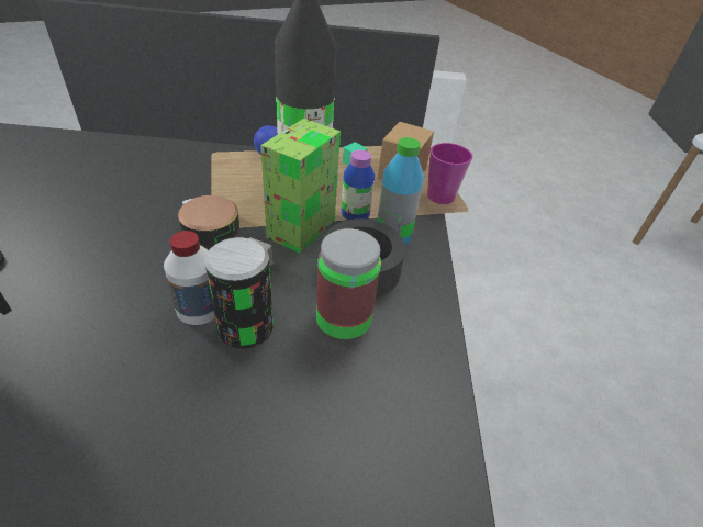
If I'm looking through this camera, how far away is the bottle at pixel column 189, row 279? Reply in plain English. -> About 51.9 cm from the camera.
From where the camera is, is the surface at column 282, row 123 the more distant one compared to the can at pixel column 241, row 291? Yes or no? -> Yes.
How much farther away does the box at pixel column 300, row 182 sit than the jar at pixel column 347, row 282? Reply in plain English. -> Looks like 9.9 cm.
